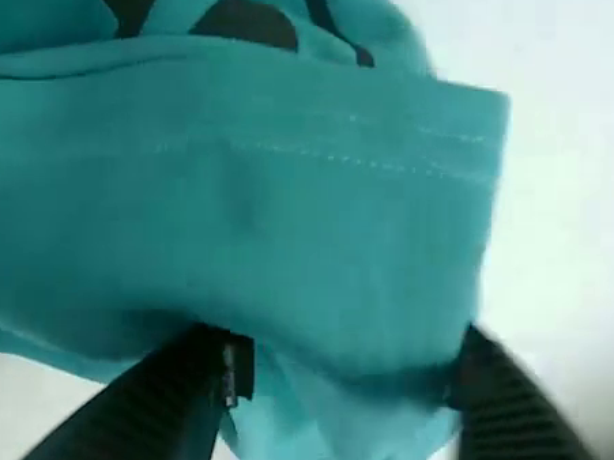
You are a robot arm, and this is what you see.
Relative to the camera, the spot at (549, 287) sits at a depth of 7.2 in.
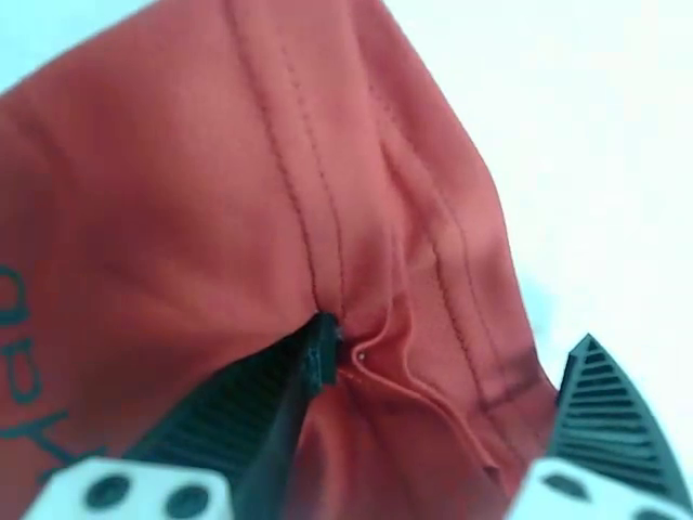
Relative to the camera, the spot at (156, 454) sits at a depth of 3.2 in.
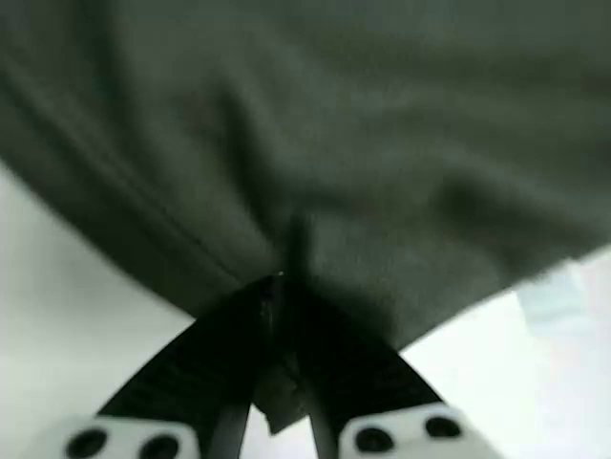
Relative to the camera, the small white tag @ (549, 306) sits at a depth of 5.5 in.
